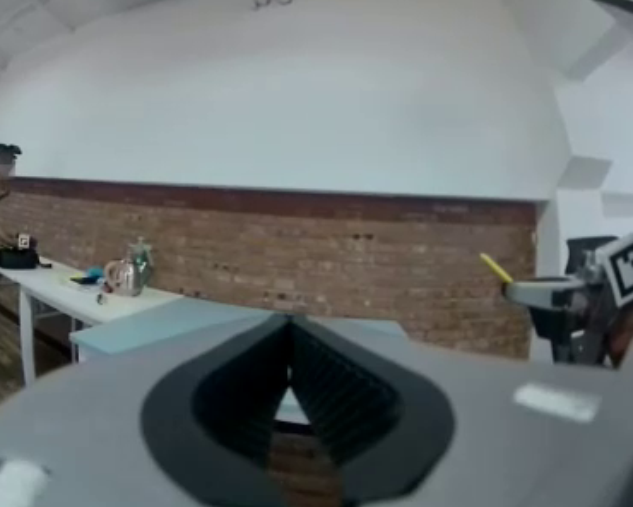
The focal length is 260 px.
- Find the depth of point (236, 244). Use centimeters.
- 140.1 centimeters
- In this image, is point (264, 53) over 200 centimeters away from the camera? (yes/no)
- no
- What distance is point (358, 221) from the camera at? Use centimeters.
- 138.6 centimeters
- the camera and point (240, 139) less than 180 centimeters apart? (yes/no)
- yes
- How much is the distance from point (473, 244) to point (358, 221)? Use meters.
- 0.664 meters
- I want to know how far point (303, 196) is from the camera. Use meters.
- 1.385 meters
